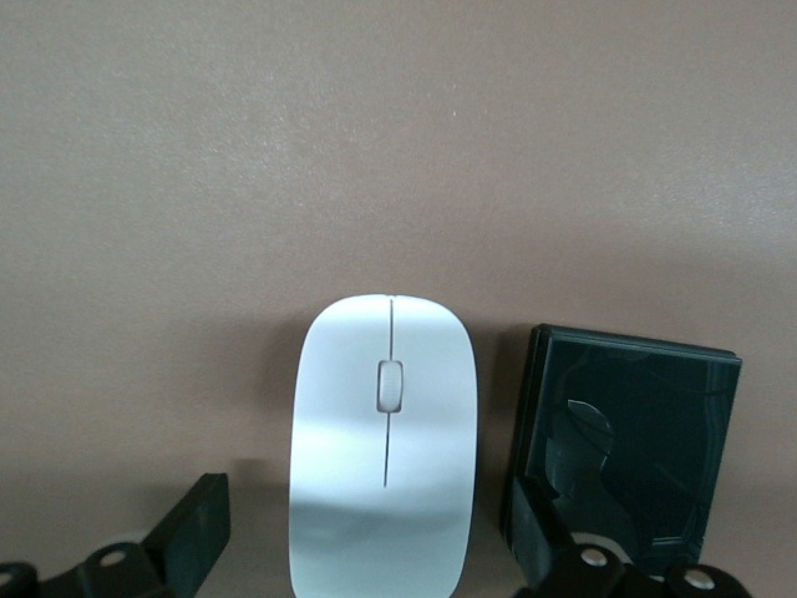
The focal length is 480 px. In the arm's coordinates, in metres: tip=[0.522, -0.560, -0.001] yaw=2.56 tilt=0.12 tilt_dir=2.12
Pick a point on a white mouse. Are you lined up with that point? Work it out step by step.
White mouse: at (384, 444)
Spot straight below the gripper: (372, 487)
Offset right in the picture ~ 0.003 m
Offset up in the picture ~ 0.020 m
Picture right, in the arm's axes = (cos(yaw), sin(yaw)) = (cos(2.56), sin(2.56)) = (-0.836, 0.549)
Picture up, in the arm's axes = (-sin(yaw), cos(yaw)) = (-0.549, -0.836)
Move = offset right * picture right + offset up * picture up = 0.003 * (-0.836, 0.549) + 0.020 * (-0.549, -0.836) = (-0.013, -0.015) m
Target = tip + move = (0.522, -0.560) + (-0.013, -0.015) = (0.509, -0.575) m
Length of the move = sqrt((-0.013)**2 + (-0.015)**2) = 0.01985 m
Lined up (within 0.02 m)? 0.01985 < 0.02, so yes
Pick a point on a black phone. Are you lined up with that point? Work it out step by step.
Black phone: at (629, 436)
Spot straight below the gripper: (372, 487)
Offset right in the picture ~ 0.086 m
Offset up in the picture ~ 0.017 m
Picture right, in the arm's axes = (cos(yaw), sin(yaw)) = (cos(2.56), sin(2.56)) = (-0.836, 0.549)
Picture up, in the arm's axes = (-sin(yaw), cos(yaw)) = (-0.549, -0.836)
Move = offset right * picture right + offset up * picture up = 0.086 * (-0.836, 0.549) + 0.017 * (-0.549, -0.836) = (-0.081, 0.033) m
Target = tip + move = (0.522, -0.560) + (-0.081, 0.033) = (0.441, -0.527) m
Length of the move = sqrt((-0.081)**2 + 0.033**2) = 0.087 m
Lined up (within 0.02 m)? 0.087 >= 0.02, so no
